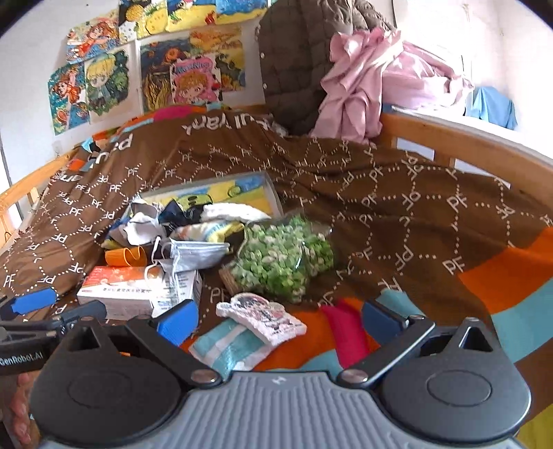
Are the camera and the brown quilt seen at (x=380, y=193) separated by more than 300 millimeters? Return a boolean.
True
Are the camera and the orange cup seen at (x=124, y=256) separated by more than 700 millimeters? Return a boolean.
False
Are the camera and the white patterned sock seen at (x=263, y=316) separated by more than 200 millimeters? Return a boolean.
True
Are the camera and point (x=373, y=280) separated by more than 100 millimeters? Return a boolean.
True
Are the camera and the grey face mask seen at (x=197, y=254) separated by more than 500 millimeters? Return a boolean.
False
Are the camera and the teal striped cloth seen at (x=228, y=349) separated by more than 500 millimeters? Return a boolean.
False
